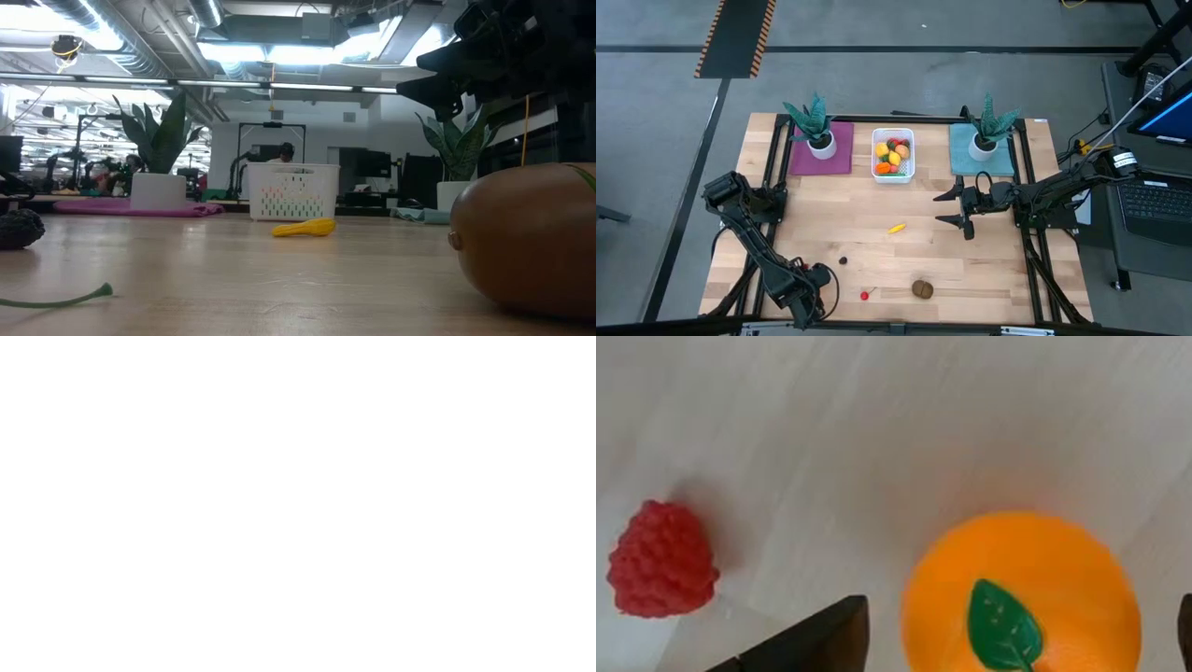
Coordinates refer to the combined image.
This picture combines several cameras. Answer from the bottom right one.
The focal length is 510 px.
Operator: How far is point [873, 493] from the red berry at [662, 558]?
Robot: Roughly 4.9 centimeters.
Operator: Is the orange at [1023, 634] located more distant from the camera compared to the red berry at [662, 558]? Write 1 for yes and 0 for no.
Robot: 0
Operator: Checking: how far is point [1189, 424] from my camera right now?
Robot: Roughly 10.9 centimeters.
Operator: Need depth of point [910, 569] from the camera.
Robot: Roughly 12.4 centimeters.
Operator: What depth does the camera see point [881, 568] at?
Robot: Roughly 12.4 centimeters.
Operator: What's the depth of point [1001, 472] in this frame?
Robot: Roughly 11.5 centimeters.
